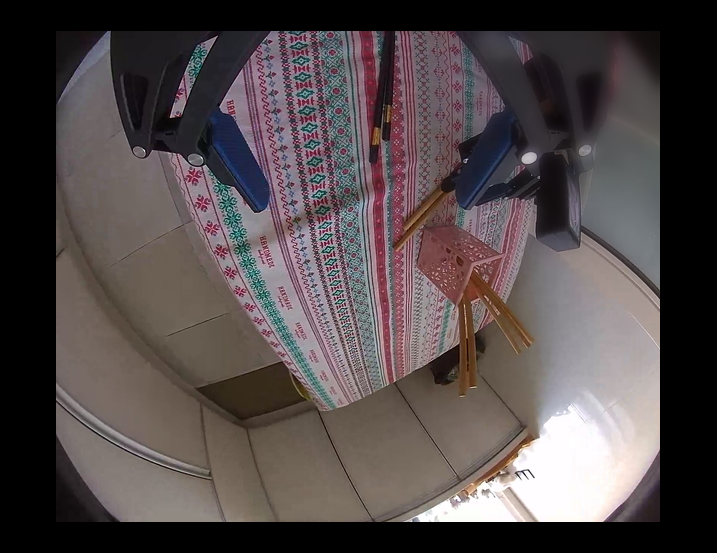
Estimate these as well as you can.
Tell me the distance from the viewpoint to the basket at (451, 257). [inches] Approx. 10.9 inches
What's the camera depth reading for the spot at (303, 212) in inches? Approx. 9.0 inches
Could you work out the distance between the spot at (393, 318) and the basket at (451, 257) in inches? Approx. 6.6 inches
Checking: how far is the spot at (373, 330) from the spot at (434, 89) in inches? Approx. 14.7 inches
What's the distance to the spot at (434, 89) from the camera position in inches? Approx. 7.9 inches
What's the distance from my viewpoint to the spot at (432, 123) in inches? Approx. 8.9 inches
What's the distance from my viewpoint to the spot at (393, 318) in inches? Approx. 15.7 inches
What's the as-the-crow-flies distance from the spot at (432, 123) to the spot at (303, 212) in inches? Approx. 7.3 inches
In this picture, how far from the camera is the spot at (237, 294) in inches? Approx. 9.7 inches
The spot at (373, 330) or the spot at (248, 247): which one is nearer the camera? The spot at (248, 247)
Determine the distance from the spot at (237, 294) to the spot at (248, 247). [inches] Approx. 2.7 inches
